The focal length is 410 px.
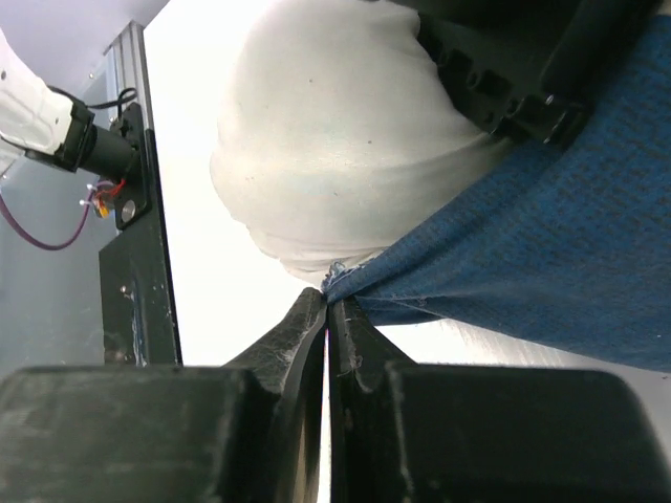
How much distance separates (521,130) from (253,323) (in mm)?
332

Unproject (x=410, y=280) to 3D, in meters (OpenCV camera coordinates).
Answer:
(0.024, 0.010, 0.130)

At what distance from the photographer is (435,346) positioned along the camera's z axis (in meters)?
0.29

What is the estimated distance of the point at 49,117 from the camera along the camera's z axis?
1.421 feet

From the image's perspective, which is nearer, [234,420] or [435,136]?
[234,420]

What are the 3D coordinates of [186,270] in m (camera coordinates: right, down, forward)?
(-0.167, 0.025, 0.467)

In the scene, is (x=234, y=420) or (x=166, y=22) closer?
(x=234, y=420)

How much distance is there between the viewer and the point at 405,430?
0.100 feet

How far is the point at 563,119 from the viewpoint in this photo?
9.4 cm

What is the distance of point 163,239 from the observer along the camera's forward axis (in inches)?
19.90

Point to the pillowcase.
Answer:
[545,253]

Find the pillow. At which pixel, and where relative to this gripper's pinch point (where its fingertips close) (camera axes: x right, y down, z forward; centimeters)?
[336, 137], offset (0.3, -5.2, -2.5)

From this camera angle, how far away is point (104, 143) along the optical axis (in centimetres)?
52.9

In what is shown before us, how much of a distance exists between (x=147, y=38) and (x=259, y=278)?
50.0 cm

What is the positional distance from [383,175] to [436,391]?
0.320 feet

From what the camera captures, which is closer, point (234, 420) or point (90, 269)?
point (234, 420)

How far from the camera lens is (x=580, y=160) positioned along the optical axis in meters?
0.10

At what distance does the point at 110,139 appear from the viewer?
53.8 cm

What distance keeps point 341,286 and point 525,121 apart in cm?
6.9
